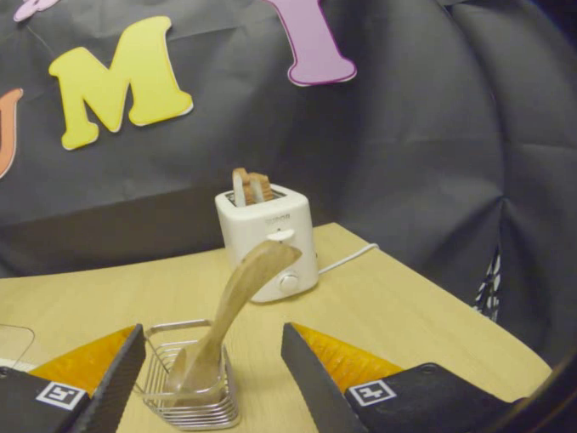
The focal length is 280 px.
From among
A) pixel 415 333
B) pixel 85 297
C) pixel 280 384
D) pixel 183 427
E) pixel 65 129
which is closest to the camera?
pixel 183 427

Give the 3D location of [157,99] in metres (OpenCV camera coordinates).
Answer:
(-0.261, -0.295, 0.506)

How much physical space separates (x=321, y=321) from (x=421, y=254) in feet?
1.484

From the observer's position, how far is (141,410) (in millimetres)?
197

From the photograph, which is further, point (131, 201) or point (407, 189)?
point (407, 189)

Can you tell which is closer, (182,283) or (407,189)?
(182,283)

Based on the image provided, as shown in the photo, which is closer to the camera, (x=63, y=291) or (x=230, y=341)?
(x=230, y=341)

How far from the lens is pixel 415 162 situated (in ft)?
2.041

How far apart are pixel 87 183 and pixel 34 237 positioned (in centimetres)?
28.1

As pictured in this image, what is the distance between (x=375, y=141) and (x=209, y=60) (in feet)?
1.351

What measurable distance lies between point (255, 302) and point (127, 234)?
0.392m

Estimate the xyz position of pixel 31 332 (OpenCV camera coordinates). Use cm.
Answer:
(-44.5, 24.6, 29.9)

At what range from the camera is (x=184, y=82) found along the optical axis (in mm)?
503

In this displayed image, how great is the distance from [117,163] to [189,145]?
0.586 ft

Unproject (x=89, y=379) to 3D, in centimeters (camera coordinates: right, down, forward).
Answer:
(-6.9, 7.2, 6.8)

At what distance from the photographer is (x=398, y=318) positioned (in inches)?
13.44

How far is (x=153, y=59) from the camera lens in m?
0.479

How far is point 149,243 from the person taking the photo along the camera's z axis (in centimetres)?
61.0

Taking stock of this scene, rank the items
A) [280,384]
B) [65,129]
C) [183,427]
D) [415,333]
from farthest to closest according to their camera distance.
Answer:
[65,129] > [415,333] > [280,384] > [183,427]

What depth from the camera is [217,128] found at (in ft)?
1.771

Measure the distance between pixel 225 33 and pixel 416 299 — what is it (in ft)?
2.202

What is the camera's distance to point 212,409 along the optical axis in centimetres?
16.8

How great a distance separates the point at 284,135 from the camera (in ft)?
1.866
